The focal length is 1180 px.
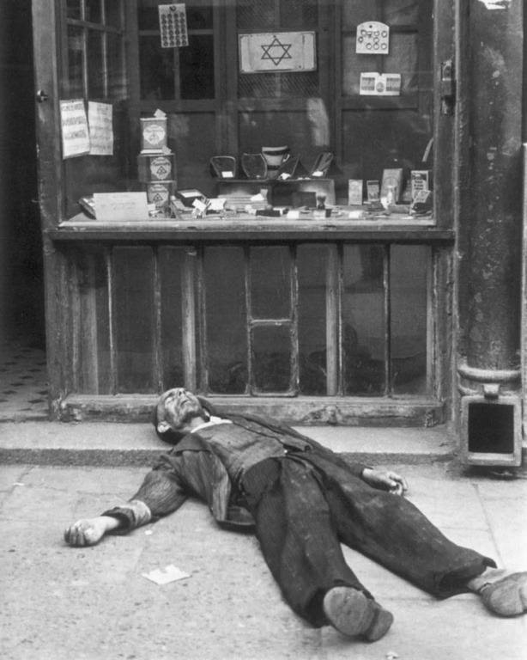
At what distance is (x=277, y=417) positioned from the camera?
21.2ft

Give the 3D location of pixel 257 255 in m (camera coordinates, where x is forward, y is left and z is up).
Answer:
(6.41, 0.03, 0.40)

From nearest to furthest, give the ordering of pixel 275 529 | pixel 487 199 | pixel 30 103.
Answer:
pixel 275 529, pixel 487 199, pixel 30 103

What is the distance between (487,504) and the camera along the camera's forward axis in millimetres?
5559

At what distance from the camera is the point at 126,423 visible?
6.55 m

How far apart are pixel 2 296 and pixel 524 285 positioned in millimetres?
5229

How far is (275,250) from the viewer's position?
639cm

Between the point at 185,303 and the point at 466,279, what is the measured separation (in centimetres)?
154

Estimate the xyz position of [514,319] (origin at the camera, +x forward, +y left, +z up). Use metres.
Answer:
(5.83, -1.24, 0.05)

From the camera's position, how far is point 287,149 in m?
6.53

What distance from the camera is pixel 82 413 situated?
258 inches

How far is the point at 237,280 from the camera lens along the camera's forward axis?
645 centimetres

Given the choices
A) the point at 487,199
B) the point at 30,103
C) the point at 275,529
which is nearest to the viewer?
the point at 275,529

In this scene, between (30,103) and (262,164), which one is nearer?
(262,164)

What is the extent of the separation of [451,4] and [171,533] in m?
2.97

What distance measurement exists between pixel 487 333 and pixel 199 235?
5.29ft

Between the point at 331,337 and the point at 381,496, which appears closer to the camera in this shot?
the point at 381,496

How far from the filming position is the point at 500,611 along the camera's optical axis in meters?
4.28

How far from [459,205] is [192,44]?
1734 millimetres

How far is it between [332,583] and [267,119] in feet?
10.4

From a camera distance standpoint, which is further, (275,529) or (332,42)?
(332,42)

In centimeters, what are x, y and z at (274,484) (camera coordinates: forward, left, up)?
(499, -5, -65)

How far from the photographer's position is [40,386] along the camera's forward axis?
736 centimetres
